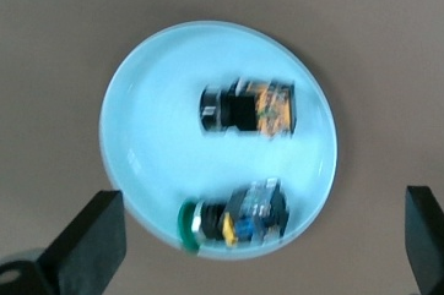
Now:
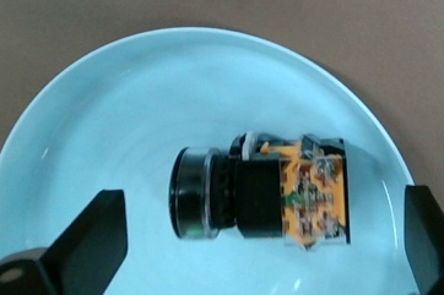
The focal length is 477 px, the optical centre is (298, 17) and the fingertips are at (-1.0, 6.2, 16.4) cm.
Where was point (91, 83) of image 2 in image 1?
[154, 50]
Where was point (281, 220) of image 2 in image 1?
[256, 124]
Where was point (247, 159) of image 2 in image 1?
[238, 93]
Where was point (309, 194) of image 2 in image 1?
[271, 111]
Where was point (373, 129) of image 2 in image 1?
[311, 81]
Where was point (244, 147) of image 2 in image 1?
[237, 86]
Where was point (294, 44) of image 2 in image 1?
[273, 31]
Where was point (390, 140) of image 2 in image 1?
[320, 89]
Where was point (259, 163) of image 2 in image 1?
[245, 98]
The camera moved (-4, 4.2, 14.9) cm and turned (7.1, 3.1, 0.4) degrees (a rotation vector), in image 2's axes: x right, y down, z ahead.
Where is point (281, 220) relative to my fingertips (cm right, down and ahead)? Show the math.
Same point in image 1: (256, 124)
Lens distortion: small
Corrected for the turn = (256, 124) rotated by (-7.1, -3.1, -0.4) degrees = (229, 190)
Disparity in x = 229 - 281 = -52 px
Pixels from centre = 229 - 298 = -69 px
Depth = (focal length * move right - pixels from centre * move ahead) / disparity = (477 * (-4) - (-69) * 14.9) / (-52) = (-1908 - (-1028.1)) / (-52) = -879.9 / (-52) = 16.9 cm
Right of the camera = (x - centre x) * depth / focal length = (281 - 298) * 16.9 / 477 = -0.6 cm
Down from the camera = (y - centre y) * depth / focal length = (220 - 17) * 16.9 / 477 = 7.2 cm
Offset = (right, down, depth) - fingertips = (-0.6, 7.2, 16.9) - (-1.0, 6.2, 16.4) = (0.4, 1.0, 0.5) cm
Between the fingers? maybe
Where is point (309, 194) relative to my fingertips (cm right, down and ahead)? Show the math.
Same point in image 1: (271, 111)
Lens distortion: small
Corrected for the turn = (271, 111) rotated by (-7.1, -3.1, -0.4) degrees = (245, 175)
Disparity in x = 245 - 309 = -64 px
Pixels from centre = 245 - 298 = -53 px
Depth = (focal length * move right - pixels from centre * move ahead) / disparity = (477 * (-4) - (-53) * 14.9) / (-64) = (-1908 - (-789.7)) / (-64) = -1118.3 / (-64) = 17.5 cm
Right of the camera = (x - centre x) * depth / focal length = (309 - 298) * 17.5 / 477 = 0.4 cm
Down from the camera = (y - centre y) * depth / focal length = (194 - 17) * 17.5 / 477 = 6.5 cm
Offset = (right, down, depth) - fingertips = (0.4, 6.5, 17.5) - (-1.0, 6.2, 16.4) = (1.4, 0.3, 1.1) cm
Between the fingers? maybe
